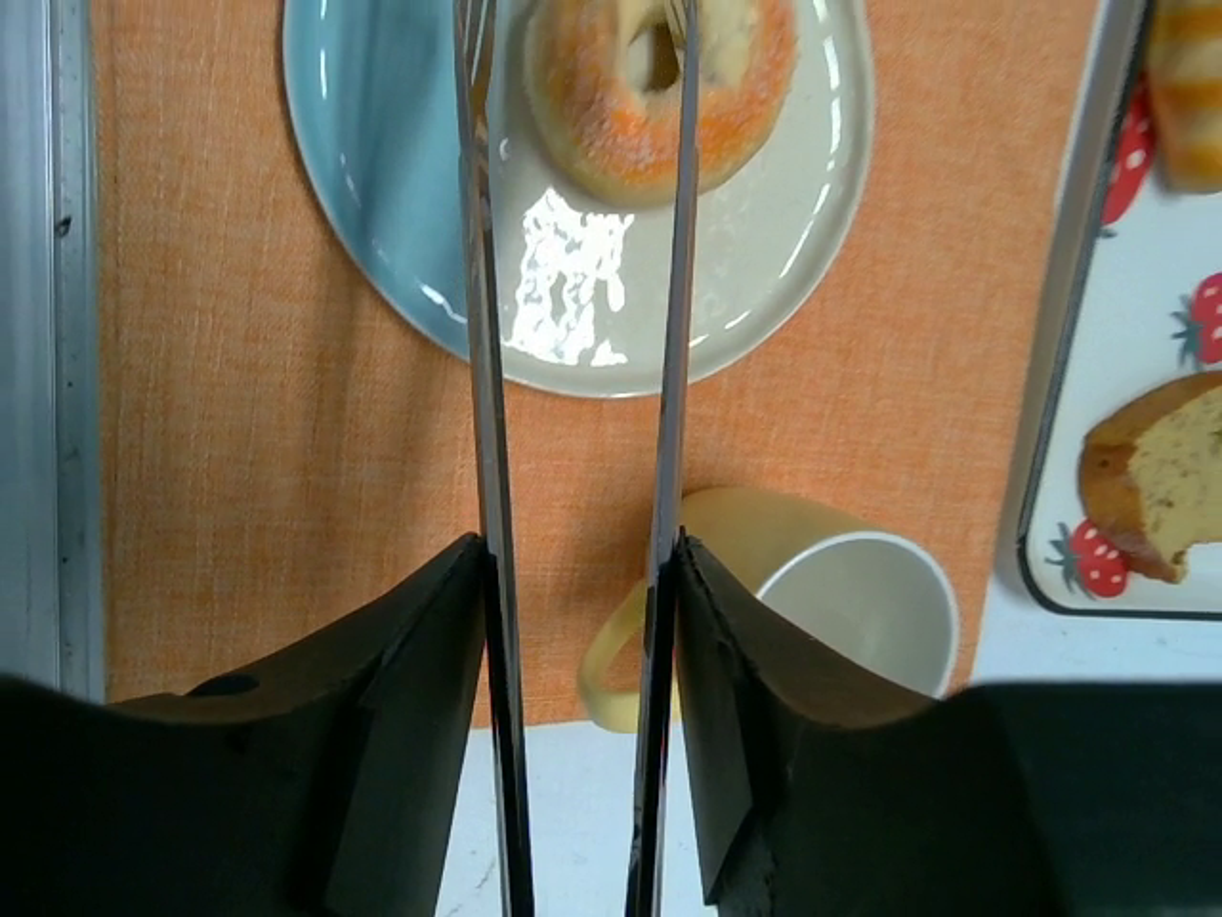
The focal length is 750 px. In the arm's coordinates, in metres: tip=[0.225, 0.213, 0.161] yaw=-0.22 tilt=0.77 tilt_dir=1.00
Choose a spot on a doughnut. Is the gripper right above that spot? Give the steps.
Doughnut: at (583, 96)
Going straight down, the gripper lands at: (478, 454)
Error right in the image ≈ 0.029 m
Error up in the image ≈ 0.117 m
Image right, in the arm's axes = (cos(yaw), sin(yaw)) = (cos(-0.22), sin(-0.22)) = (0.976, -0.218)
Image up, in the arm's axes = (-sin(yaw), cos(yaw)) = (0.218, 0.976)
Move = error right × image right + error up × image up = 0.029 × (0.976, -0.218) + 0.117 × (0.218, 0.976) = (0.054, 0.108) m
New position = tip + move = (0.225, 0.213) + (0.054, 0.108) = (0.279, 0.321) m
Length of the move = √(0.054² + 0.108²) = 0.121 m
Lined up (within 0.02 m)? 0.121 ≥ 0.02, so no
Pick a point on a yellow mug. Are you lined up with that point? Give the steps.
Yellow mug: at (841, 593)
Going straight down, the gripper lands at: (478, 454)
Error right in the image ≈ 0.112 m
Error up in the image ≈ -0.044 m
Image right, in the arm's axes = (cos(yaw), sin(yaw)) = (cos(-0.22), sin(-0.22)) = (0.976, -0.218)
Image up, in the arm's axes = (-sin(yaw), cos(yaw)) = (0.218, 0.976)
Move = error right × image right + error up × image up = 0.112 × (0.976, -0.218) + (-0.044) × (0.218, 0.976) = (0.100, -0.067) m
New position = tip + move = (0.225, 0.213) + (0.100, -0.067) = (0.325, 0.146) m
Length of the move = √(0.100² + (-0.067)²) = 0.120 m
Lined up (within 0.02 m)? 0.120 ≥ 0.02, so no
